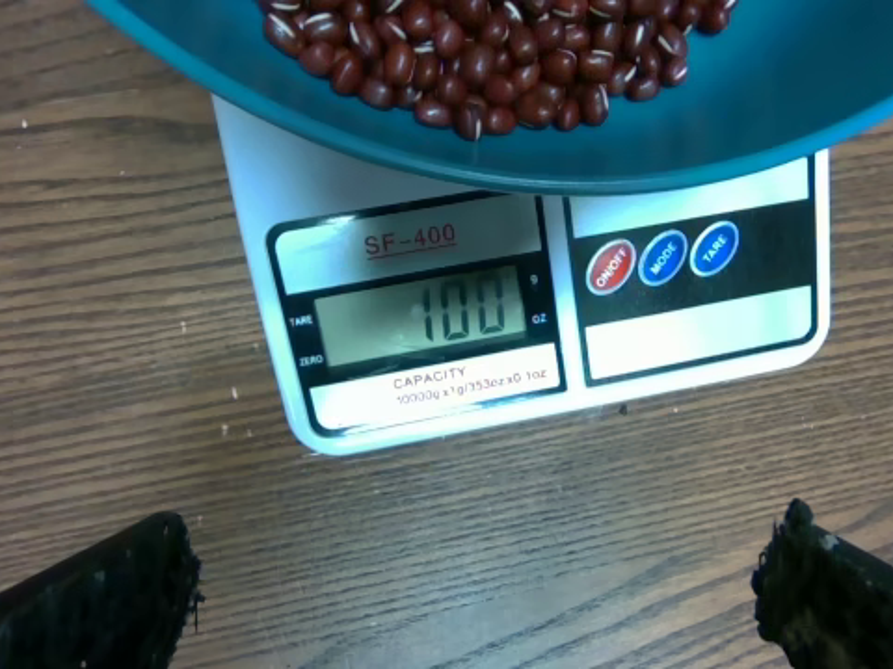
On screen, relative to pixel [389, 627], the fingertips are higher.
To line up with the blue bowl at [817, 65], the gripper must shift right.
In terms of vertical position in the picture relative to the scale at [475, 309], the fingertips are further down.
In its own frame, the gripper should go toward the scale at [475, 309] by 0.3 centimeters to the left and 0.9 centimeters up.
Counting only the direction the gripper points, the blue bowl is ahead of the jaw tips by 4.0 centimeters.
